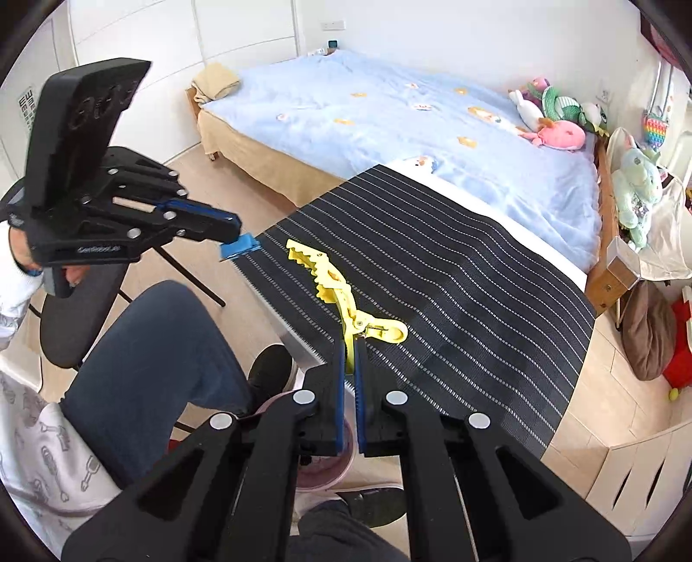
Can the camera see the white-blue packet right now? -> nope
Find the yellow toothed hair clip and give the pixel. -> x=331, y=280
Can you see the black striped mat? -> yep
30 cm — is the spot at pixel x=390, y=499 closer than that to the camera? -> nope
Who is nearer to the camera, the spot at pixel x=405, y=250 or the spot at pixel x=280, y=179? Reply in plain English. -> It's the spot at pixel x=405, y=250.
